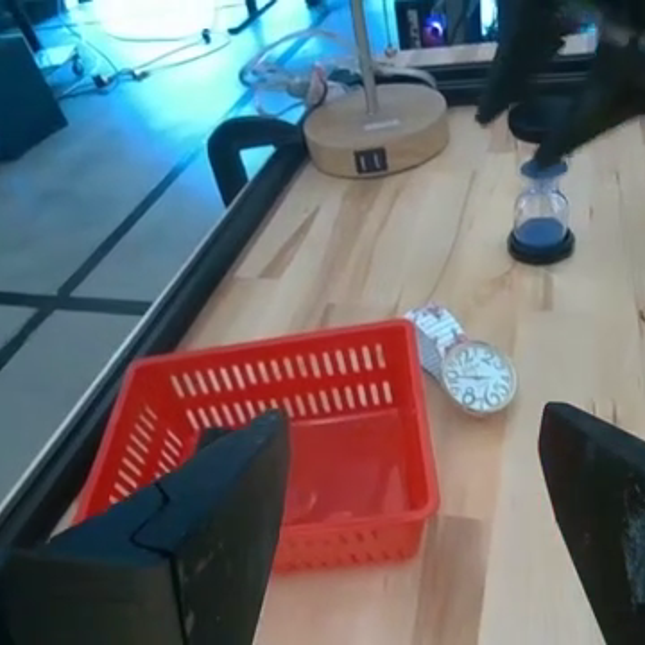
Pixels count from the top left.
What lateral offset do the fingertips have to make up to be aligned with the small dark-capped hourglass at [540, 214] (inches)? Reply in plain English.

Laterally, the small dark-capped hourglass at [540, 214] lies away from the gripper tips by 4.1 inches right.

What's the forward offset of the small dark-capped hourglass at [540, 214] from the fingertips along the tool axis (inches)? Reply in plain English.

To be level with the small dark-capped hourglass at [540, 214], the gripper must still advance 11.7 inches.

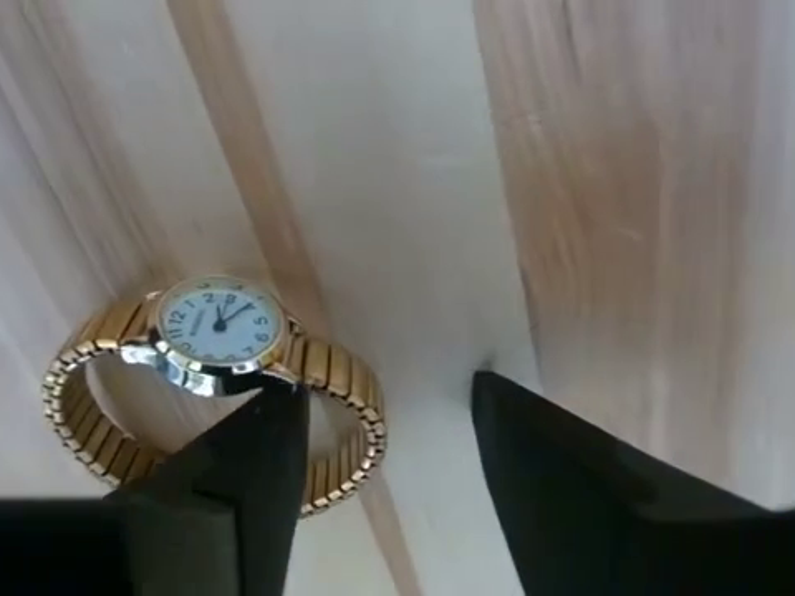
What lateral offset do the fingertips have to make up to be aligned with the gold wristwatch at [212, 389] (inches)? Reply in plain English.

Laterally, the gold wristwatch at [212, 389] lies away from the gripper tips by 1.2 inches left.

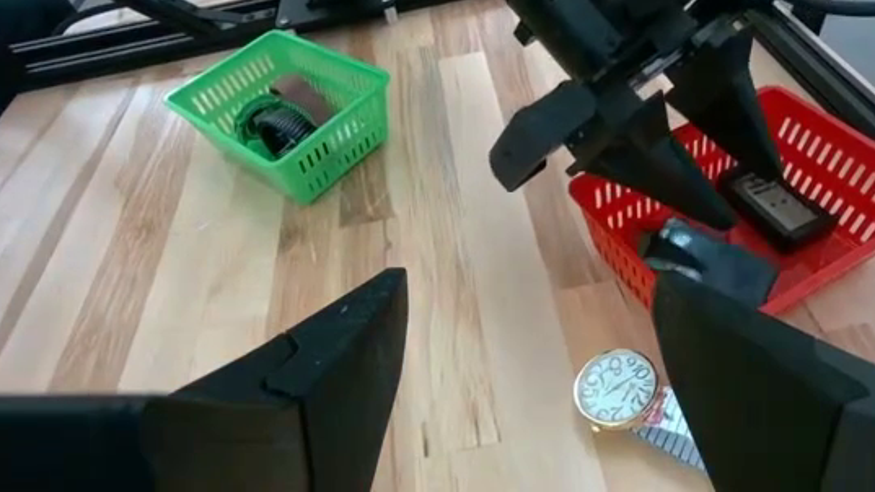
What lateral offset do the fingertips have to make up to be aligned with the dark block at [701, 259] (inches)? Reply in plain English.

Laterally, the dark block at [701, 259] lies away from the gripper tips by 4.1 inches right.

